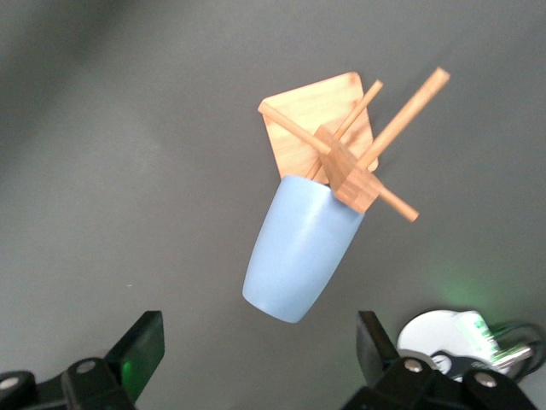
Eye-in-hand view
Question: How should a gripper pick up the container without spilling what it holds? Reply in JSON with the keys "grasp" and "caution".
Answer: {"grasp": "close gently around the smooth outer wall", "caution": "keep the open end tilted up so the contents do not slide out"}

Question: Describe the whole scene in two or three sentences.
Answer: A light blue cup lies on a plain grey surface with several wooden utensils sticking out of it. Black gripper parts show along the bottom edge. At the lower right there is also a round white object with a dark cable and a greenish glow.

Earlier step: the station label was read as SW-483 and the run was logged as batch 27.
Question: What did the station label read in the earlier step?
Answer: SW-483

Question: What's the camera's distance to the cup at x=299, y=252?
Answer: approximately 24.8 centimetres

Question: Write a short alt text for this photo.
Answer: Robot gripper near a cup of wooden utensils

